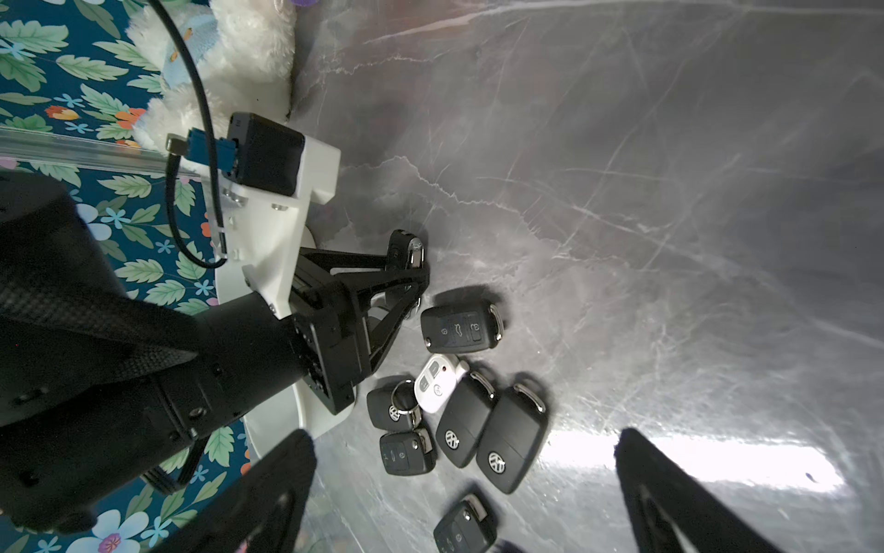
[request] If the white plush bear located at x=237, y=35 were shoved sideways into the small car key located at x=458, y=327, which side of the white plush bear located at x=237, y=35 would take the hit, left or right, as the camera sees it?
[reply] right
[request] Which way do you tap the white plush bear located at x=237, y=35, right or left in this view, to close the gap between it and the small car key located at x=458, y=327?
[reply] right
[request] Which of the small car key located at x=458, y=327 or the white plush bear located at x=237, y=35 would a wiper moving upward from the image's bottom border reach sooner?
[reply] the small car key
